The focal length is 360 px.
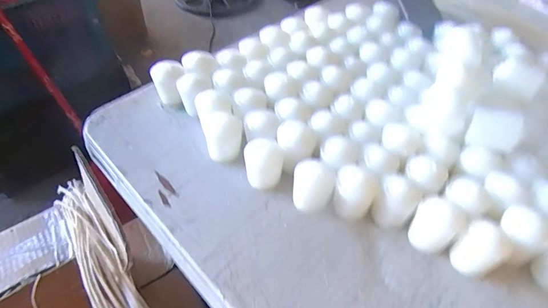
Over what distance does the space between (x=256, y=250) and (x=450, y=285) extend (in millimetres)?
170

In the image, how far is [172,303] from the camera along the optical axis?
28.38 inches

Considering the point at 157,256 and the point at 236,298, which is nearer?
the point at 236,298

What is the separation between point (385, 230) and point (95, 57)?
106.4 centimetres

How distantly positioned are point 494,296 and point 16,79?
3.996ft

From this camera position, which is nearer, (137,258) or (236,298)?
(236,298)

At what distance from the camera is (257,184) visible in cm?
36.8

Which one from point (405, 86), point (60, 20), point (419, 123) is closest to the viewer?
point (419, 123)

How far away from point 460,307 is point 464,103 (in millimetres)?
198

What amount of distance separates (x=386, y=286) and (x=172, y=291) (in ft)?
1.804

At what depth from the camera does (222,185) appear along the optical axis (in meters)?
0.367

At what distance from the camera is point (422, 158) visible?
0.346 m

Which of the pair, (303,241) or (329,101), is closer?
(303,241)

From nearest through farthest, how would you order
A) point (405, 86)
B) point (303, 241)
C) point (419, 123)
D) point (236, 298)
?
1. point (236, 298)
2. point (303, 241)
3. point (419, 123)
4. point (405, 86)

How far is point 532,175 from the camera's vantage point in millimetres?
333

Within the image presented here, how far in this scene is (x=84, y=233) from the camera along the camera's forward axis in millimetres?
501

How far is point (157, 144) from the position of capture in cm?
39.7

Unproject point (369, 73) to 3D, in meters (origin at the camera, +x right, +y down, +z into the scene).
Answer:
(0.114, -0.096, 0.431)

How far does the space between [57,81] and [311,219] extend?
102.9 centimetres

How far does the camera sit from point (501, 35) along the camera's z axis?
0.491m

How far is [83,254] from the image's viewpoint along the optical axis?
480 millimetres

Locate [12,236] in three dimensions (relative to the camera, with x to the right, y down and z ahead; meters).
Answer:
(-0.401, 0.127, 0.553)

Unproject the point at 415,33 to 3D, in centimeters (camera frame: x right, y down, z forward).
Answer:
(19.2, -16.3, 48.9)
